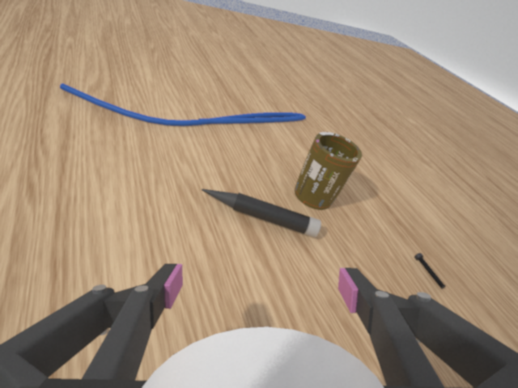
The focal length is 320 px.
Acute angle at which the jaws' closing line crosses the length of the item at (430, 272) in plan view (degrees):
69
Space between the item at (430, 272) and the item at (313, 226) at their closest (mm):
97
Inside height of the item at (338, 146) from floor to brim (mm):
60
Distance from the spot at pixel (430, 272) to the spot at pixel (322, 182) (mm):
125
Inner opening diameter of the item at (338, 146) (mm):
37
